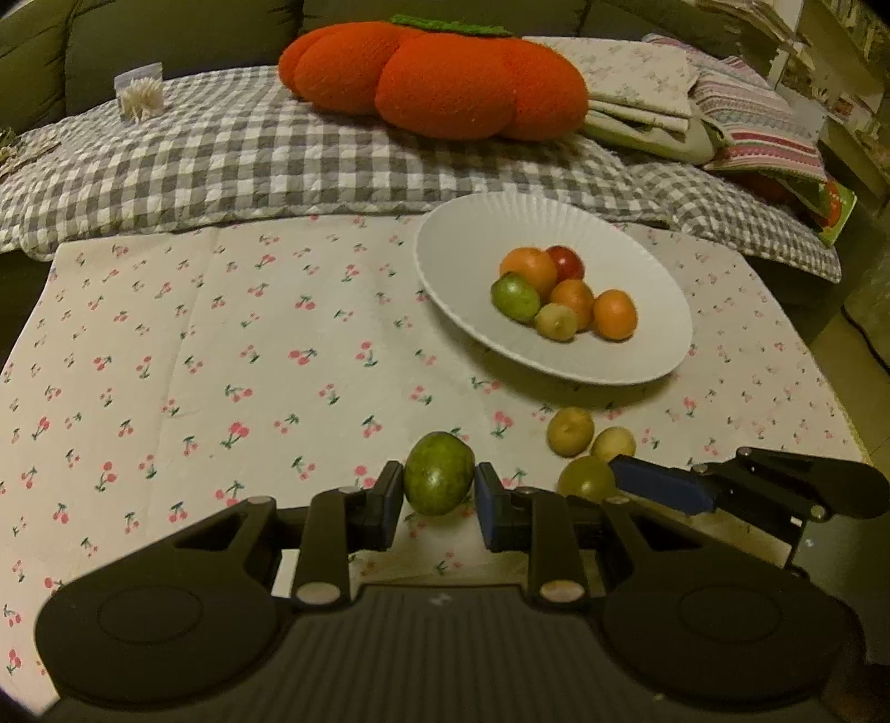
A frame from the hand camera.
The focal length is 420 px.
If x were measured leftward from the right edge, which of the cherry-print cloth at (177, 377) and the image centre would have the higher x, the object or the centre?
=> the object
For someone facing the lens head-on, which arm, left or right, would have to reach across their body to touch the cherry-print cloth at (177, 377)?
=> left
